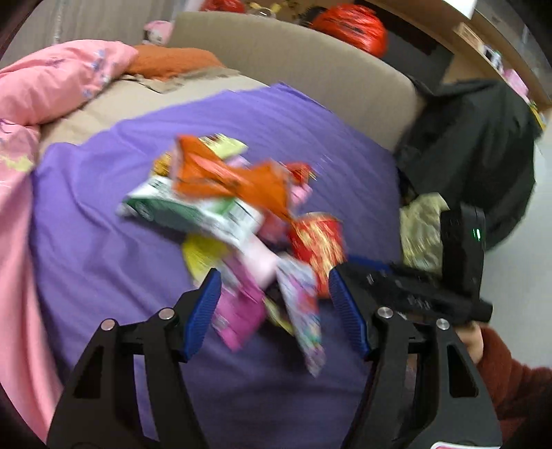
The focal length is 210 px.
The point at (213, 291): less than 20 cm from camera?
(a) Yes
(b) No
Answer: a
Looking at this photo, what's the depth of the point at (170, 318)?
(a) 6.9 cm
(b) 9.7 cm
Answer: a
Who is nearer to the camera, the point at (226, 396) or the point at (373, 101)?
(a) the point at (373, 101)
(b) the point at (226, 396)
Answer: b
Distance of the point at (162, 303) from the lens?
(a) 3.8 cm
(b) 16.7 cm
(c) 1.8 cm
(d) 8.0 cm
Answer: b
What's the camera's distance to the point at (401, 130)?
(a) 68.7 cm
(b) 111.5 cm
Answer: a
the depth at the point at (119, 151)?
(a) 26.5 cm
(b) 37.6 cm
Answer: a
